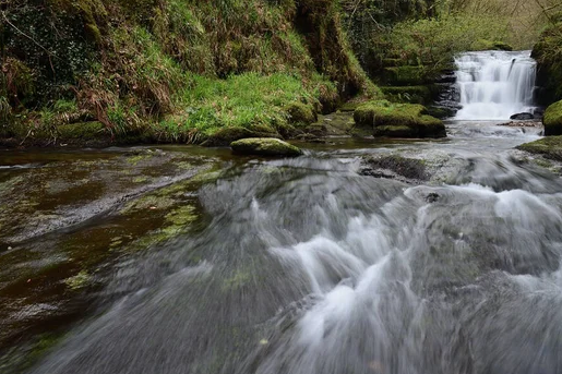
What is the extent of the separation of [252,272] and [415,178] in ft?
9.74

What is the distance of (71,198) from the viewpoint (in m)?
3.40

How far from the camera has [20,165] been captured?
4386 mm

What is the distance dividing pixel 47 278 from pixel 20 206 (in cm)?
135

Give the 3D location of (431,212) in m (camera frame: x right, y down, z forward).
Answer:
(1.58, 0.27, 3.84)

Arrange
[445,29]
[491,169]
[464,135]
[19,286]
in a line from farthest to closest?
[445,29] > [464,135] > [491,169] > [19,286]

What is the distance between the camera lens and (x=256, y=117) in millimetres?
7671

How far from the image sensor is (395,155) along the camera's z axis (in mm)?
5356

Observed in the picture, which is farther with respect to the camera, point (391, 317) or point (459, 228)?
point (459, 228)

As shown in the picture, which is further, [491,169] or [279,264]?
[491,169]

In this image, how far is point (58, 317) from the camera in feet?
6.44

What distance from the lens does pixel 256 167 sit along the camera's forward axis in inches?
207

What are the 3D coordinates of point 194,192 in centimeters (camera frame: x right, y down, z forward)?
(-98, 6, 397)

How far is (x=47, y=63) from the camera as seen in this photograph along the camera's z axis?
20.6 ft

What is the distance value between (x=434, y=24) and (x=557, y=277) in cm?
1460

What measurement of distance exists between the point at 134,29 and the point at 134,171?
4829mm

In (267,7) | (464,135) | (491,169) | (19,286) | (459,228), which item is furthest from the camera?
(267,7)

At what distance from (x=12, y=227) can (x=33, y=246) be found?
44cm

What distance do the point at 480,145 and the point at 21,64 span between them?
8620 millimetres

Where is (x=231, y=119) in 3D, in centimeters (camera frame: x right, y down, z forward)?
(-103, -141, 739)

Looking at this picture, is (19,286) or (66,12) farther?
(66,12)

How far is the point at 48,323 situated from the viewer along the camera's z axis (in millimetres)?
1912

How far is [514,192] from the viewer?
4.42 metres
